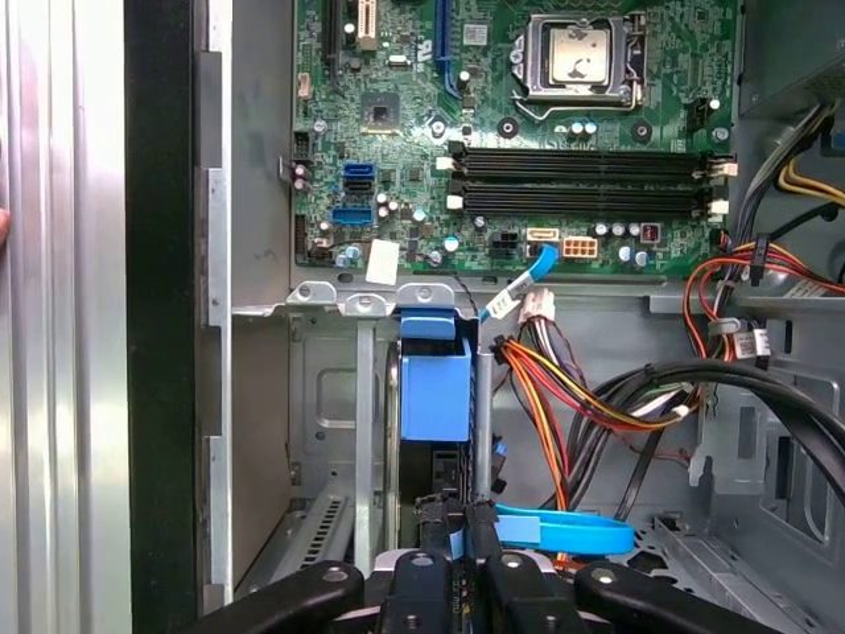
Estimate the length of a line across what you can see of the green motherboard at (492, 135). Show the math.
Real span ≈ 24.5 cm
Endpoints: (295, 133), (731, 139)
Apparent span = √((731 - 295)² + (139 - 133)²) = 436 px
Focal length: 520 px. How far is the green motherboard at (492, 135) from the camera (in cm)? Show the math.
Distance = focal length · real span / apparent span = 520 · 24.5 / 436 = 29.2 cm
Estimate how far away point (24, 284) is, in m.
0.322
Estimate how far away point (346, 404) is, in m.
0.320
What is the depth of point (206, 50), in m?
0.145
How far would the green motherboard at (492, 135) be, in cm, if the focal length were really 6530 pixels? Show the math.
Distance = focal length · real span / apparent span = 6530 · 24.5 / 436 = 366.9 cm
